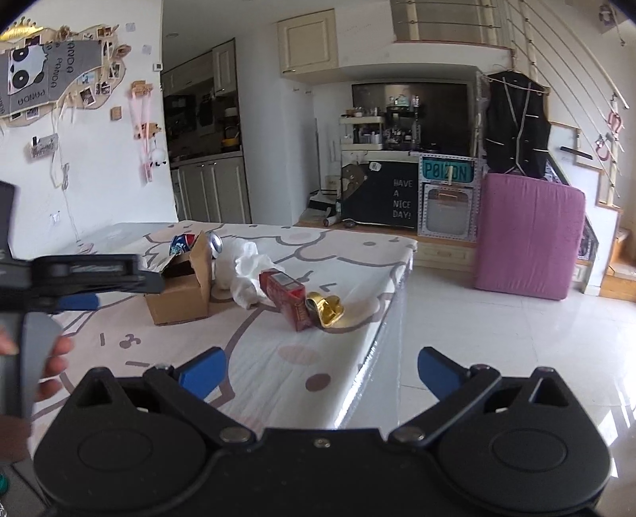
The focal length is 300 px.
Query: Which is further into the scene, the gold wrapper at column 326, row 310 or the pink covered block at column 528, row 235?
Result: The pink covered block.
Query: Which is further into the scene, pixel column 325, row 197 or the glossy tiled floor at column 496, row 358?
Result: Pixel column 325, row 197.
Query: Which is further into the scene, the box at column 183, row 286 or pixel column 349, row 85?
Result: Pixel column 349, row 85.
